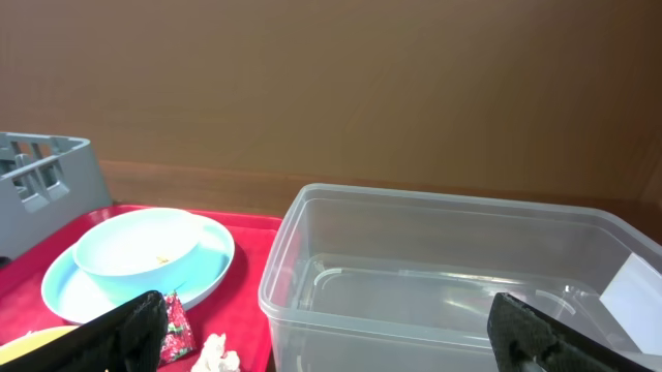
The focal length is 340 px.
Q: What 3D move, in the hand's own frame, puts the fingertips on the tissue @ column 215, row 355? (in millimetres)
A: left: 89 mm, down: 160 mm, forward: 110 mm
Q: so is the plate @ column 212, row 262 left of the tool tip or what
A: yes
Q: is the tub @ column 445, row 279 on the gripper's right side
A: yes
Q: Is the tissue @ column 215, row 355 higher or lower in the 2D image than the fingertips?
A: lower
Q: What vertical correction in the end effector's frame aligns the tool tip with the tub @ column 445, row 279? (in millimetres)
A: down: 181 mm
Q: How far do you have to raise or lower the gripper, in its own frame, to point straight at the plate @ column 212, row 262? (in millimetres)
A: down: 165 mm
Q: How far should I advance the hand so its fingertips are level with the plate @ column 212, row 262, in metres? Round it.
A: 0.23 m
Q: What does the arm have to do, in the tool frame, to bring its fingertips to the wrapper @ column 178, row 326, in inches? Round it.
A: left: 5 in, down: 6 in, forward: 6 in
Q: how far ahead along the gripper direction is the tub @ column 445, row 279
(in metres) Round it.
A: 0.23 m
